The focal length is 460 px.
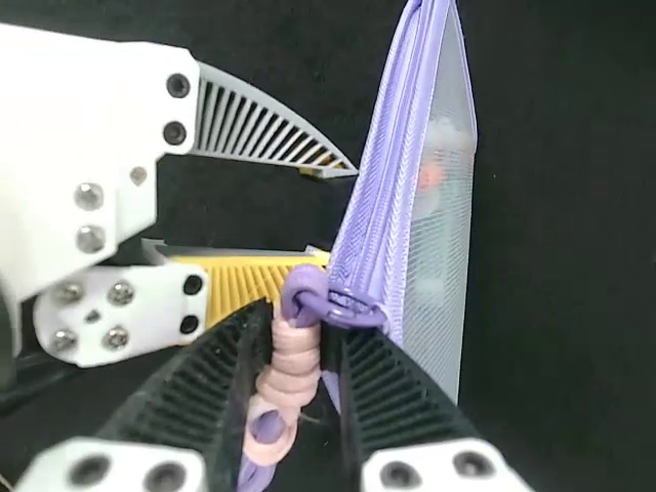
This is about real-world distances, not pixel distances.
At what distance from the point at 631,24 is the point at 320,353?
37.0 cm

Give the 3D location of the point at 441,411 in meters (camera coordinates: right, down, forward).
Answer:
(0.022, 0.032, 0.086)

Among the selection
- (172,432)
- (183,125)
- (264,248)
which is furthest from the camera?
(264,248)

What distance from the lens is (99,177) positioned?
0.321 feet

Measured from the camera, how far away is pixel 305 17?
1.005 feet

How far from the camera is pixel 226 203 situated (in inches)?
11.39

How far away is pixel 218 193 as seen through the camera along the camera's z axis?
0.949ft

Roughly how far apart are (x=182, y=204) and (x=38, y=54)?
0.201 m

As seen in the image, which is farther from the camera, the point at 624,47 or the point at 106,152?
the point at 624,47

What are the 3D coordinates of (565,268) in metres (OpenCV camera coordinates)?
(0.167, 0.020, 0.321)

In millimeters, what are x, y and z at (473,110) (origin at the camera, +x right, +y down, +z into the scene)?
(101, -87, 314)

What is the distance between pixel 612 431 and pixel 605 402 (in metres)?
0.020

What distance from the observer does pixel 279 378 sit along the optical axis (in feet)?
0.409

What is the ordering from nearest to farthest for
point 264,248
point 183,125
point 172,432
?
point 172,432 → point 183,125 → point 264,248

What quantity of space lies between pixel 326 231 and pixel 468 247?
0.097 meters

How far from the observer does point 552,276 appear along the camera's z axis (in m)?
0.319

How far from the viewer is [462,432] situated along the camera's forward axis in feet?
0.271

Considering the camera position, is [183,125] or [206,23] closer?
[183,125]

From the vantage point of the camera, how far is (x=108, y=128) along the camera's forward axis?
99mm

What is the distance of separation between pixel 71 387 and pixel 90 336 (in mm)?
197

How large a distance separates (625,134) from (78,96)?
36.4 centimetres

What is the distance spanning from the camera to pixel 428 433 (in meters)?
0.081

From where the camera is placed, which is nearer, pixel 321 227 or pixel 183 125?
pixel 183 125
